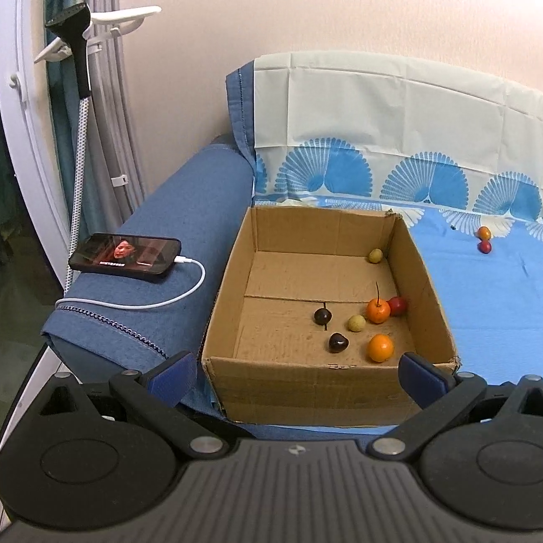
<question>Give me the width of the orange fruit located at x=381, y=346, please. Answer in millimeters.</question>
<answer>About 39 mm.</answer>
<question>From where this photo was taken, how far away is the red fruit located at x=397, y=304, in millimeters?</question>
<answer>Maybe 478 mm.</answer>
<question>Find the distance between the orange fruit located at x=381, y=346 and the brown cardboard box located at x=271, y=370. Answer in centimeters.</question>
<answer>About 16.9 cm.</answer>
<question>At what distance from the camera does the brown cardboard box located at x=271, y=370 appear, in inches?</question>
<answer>Looks like 11.9 in.</answer>
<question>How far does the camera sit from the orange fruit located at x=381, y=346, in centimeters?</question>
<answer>40.0 cm.</answer>
